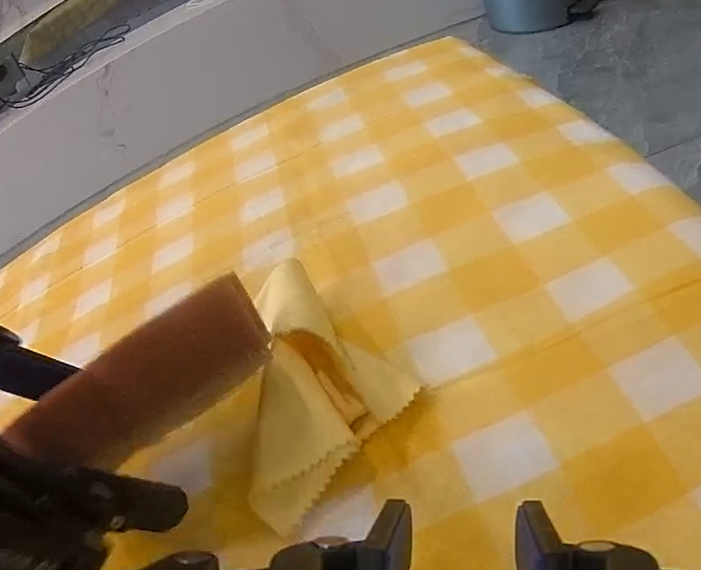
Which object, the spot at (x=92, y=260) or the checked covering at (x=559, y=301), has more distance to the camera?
The spot at (x=92, y=260).
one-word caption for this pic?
Tabletop
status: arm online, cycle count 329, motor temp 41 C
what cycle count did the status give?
329 cycles
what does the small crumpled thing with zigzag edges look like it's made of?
It looks like a soft, thin fabric, similar to a cleaning cloth.
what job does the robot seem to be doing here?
It seems to be handling a small cloth on the table, perhaps to fold it or wipe with it.
